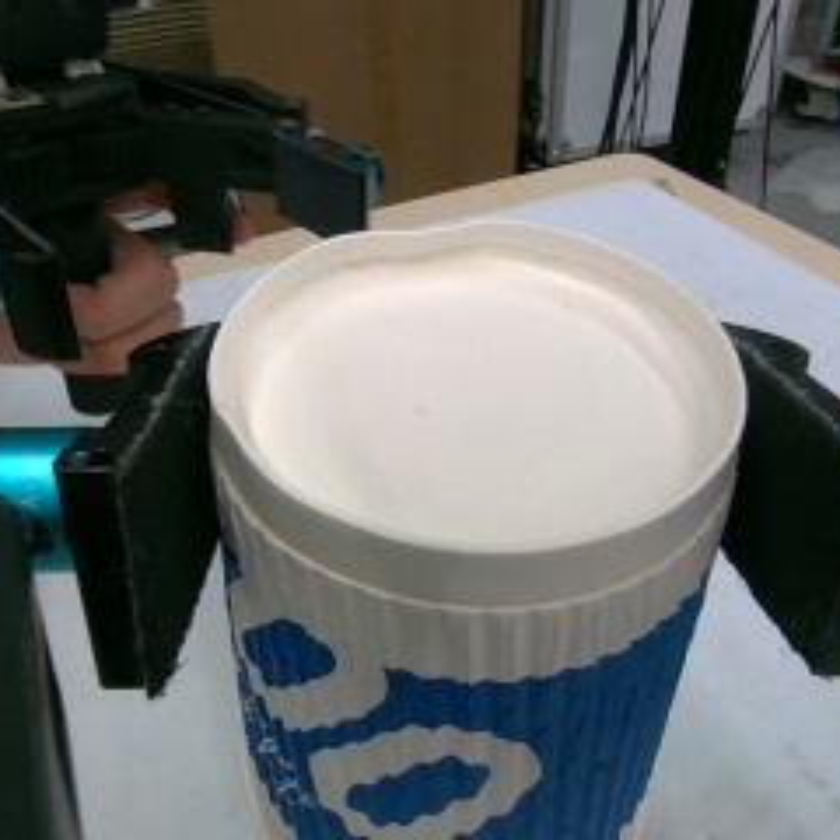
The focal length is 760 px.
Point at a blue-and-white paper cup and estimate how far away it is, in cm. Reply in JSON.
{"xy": [477, 383], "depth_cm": 9.1}
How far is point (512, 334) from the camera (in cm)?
9.6
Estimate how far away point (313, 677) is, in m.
0.09
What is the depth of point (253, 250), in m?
0.56
